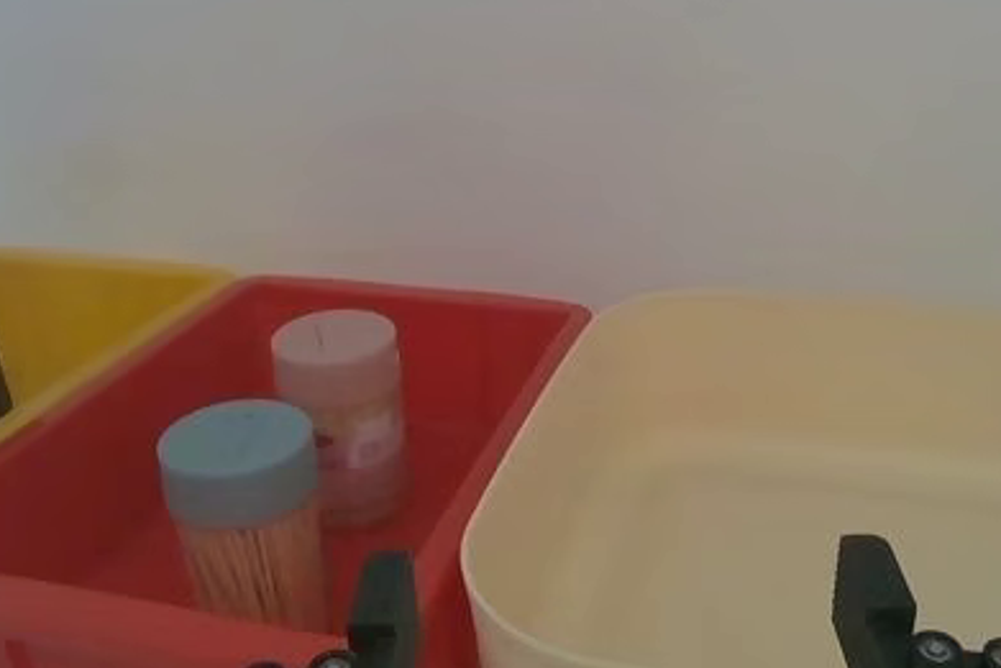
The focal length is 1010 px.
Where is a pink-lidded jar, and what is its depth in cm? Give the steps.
Location: (336, 364)
Endpoints: (332, 310), (351, 527)
Size in the image = sqrt((351 - 332)^2 + (527 - 310)^2) = 218 px
Real size: about 8.9 cm
Distance = focal length * real size / size in the image = 1010 * 8.9 / 218 = 41.2 cm
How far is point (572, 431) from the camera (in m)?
0.401
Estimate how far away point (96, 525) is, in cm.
39.3
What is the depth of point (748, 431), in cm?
46.8
